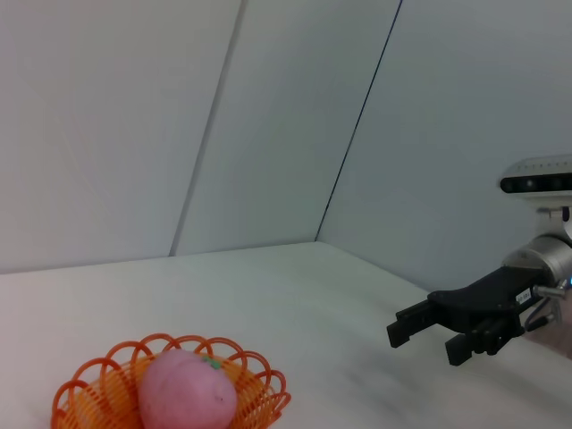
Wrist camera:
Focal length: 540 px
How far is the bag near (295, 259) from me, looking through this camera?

Bag not found

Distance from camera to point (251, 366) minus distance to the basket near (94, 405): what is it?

140 millimeters

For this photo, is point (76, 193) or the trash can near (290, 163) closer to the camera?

Not in this picture

